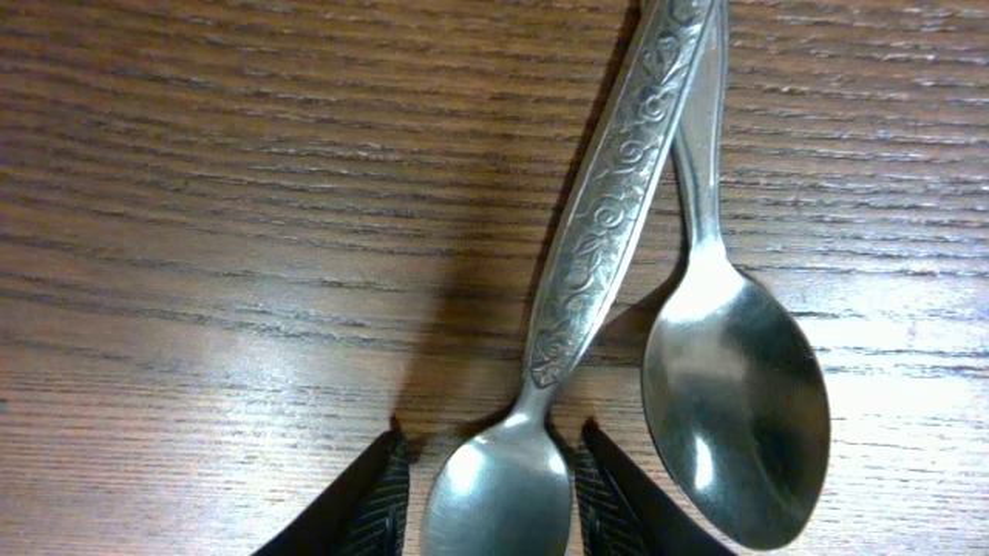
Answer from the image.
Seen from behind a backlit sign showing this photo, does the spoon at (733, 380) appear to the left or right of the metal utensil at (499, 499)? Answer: left
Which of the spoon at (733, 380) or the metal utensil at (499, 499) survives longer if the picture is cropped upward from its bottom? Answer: the spoon
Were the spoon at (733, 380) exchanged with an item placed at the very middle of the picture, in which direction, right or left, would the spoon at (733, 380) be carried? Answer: left
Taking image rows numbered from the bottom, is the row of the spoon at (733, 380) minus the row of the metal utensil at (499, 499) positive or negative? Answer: positive
